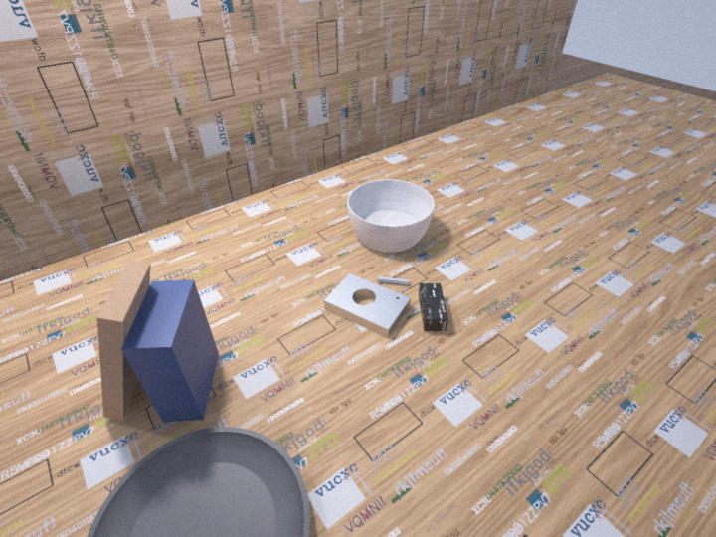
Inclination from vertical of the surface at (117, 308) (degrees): 71°
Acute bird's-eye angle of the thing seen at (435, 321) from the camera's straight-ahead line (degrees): 0°
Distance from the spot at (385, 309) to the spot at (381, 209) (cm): 23.4 cm
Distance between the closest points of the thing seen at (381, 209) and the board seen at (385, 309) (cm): 6.9 cm
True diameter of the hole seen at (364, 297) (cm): 3.0 cm
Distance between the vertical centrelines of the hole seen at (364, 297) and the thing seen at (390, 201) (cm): 16.5 cm
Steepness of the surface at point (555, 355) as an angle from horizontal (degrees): 0°
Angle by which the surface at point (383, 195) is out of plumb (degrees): 12°
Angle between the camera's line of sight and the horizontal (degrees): 41°
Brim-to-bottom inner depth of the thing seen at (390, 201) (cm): 5.0 cm
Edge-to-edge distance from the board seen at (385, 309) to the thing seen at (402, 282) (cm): 1.7 cm
